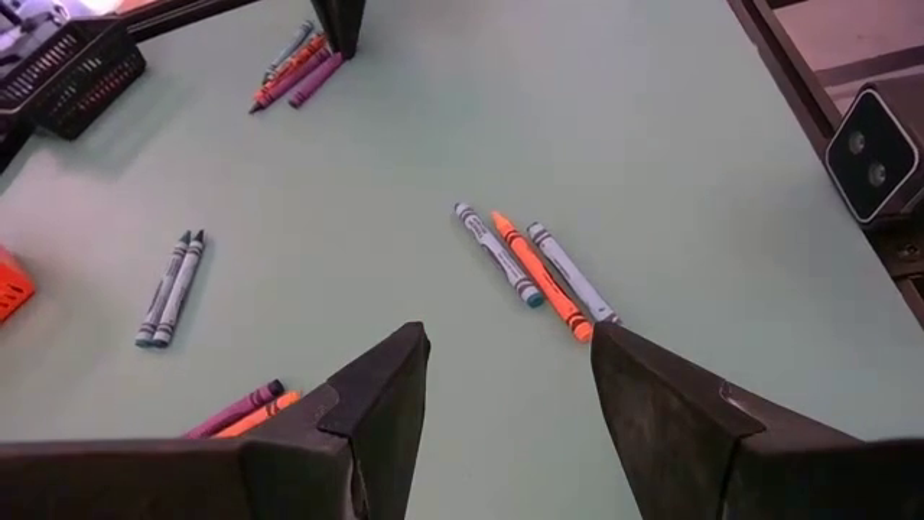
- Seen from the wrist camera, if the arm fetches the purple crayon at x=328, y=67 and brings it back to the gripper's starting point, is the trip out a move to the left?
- yes
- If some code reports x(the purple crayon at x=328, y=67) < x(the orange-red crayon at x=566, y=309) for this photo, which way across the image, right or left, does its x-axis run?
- right
